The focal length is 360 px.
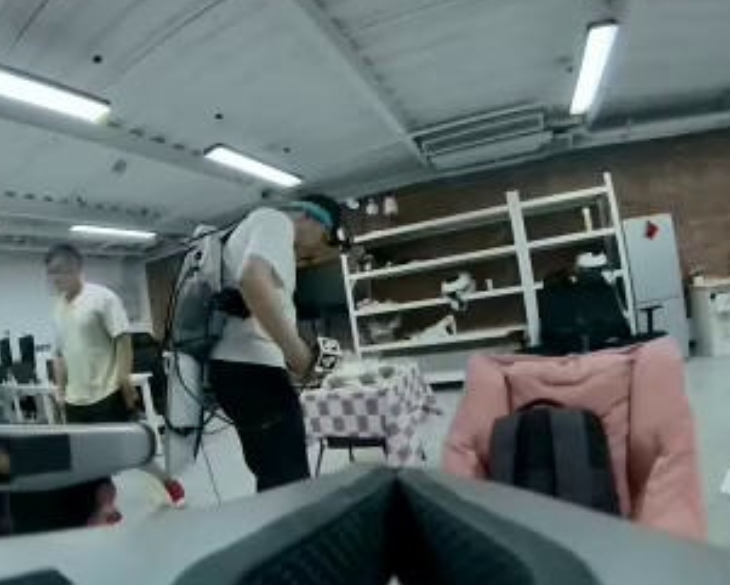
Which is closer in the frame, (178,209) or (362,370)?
(362,370)

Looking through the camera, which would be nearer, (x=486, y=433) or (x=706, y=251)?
(x=486, y=433)

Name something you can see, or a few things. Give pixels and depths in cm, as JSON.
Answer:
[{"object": "backpack", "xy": [554, 452], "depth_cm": 69.2}]

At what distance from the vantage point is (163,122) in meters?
2.837

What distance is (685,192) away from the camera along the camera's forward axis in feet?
10.447

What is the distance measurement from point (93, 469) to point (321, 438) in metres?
1.889

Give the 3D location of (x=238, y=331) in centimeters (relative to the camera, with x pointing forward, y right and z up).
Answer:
(117.9, -41.3, -12.7)

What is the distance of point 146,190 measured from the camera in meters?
4.160

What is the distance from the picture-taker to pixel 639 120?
10.466 feet

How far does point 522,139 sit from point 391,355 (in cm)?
288.4

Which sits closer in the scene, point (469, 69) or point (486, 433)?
point (486, 433)

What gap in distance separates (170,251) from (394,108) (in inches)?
165.14

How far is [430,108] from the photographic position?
3287 millimetres

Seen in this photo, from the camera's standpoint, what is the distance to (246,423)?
1137 millimetres

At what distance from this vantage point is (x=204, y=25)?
1859 millimetres

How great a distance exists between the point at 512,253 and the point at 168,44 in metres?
3.577

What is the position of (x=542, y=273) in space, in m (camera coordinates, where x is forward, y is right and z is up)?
(3.737, 1.936, 0.211)

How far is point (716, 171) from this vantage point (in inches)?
118.39
